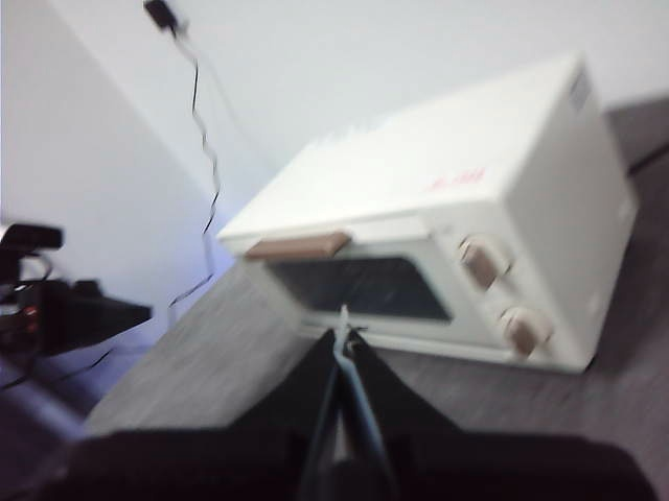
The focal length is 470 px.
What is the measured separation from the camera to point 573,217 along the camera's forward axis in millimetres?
360

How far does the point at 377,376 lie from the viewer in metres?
0.100

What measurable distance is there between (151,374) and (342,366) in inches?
31.76

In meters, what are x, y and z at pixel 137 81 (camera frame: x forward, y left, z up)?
(1.083, 0.469, 0.383)

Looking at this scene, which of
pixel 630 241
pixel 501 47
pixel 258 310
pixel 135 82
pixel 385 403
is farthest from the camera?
pixel 135 82

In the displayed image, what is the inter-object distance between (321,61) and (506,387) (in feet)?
2.145

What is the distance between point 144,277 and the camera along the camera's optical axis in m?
1.097

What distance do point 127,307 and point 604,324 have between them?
1.386ft

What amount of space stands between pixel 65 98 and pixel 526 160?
1.037 meters

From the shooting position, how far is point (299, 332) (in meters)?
0.603

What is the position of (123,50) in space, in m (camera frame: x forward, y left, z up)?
(1.041, 0.481, 0.437)

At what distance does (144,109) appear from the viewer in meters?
1.129

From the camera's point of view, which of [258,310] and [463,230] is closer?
[463,230]

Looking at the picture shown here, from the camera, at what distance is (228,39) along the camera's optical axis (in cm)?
91.4

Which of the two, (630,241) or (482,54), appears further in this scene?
(482,54)

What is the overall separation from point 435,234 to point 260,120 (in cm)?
77.5

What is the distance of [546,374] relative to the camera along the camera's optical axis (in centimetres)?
40.7

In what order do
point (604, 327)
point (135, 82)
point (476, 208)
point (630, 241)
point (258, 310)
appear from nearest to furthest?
point (476, 208), point (604, 327), point (630, 241), point (258, 310), point (135, 82)

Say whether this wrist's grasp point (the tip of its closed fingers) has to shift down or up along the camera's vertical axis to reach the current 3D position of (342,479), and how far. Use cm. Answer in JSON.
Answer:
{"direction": "down", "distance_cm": 3.1}

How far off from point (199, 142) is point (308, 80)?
0.374 m

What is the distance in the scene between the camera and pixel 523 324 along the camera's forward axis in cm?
34.6

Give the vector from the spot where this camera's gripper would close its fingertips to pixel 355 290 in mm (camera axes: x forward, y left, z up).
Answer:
(318, -13, -14)

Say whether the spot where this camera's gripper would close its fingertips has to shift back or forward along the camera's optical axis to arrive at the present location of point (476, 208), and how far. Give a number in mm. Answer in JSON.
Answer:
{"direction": "forward", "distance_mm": 163}

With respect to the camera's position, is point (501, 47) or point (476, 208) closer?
point (476, 208)

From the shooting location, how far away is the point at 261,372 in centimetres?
63.8

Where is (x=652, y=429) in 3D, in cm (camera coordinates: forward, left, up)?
(32.8, -21.6, -12.6)

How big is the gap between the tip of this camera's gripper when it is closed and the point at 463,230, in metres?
0.201
